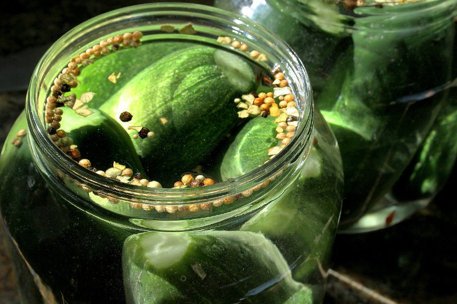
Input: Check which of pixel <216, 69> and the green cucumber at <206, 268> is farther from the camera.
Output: pixel <216, 69>
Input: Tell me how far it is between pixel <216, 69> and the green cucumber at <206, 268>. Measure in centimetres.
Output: 9.2 cm
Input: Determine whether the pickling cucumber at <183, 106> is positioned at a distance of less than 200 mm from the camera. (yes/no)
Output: no
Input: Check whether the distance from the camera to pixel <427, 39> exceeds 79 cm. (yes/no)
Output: no
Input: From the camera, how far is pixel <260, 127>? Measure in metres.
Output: 0.358 m
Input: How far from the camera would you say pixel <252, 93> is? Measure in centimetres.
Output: 37.2 cm
